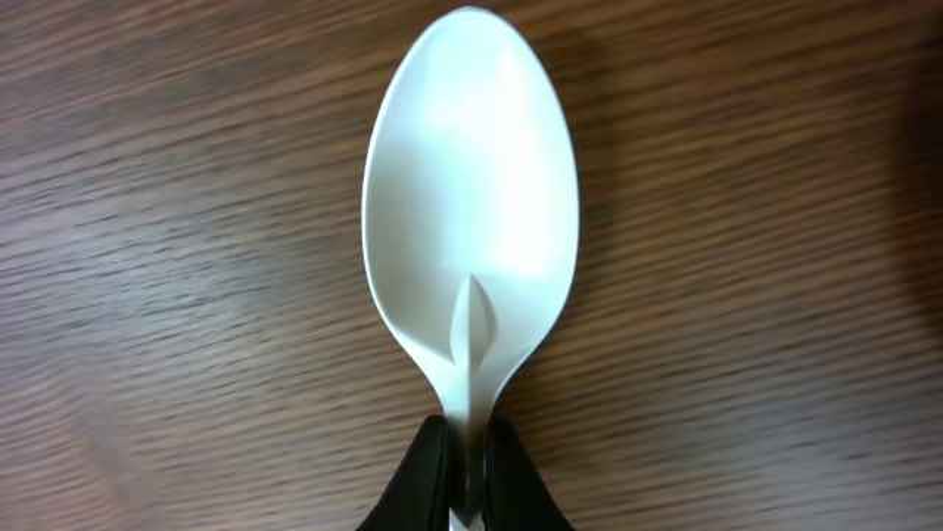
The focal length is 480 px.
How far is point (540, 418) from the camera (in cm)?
9.7
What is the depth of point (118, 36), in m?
0.097
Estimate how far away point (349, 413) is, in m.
0.102
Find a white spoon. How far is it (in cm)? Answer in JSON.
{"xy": [469, 179], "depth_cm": 8.8}
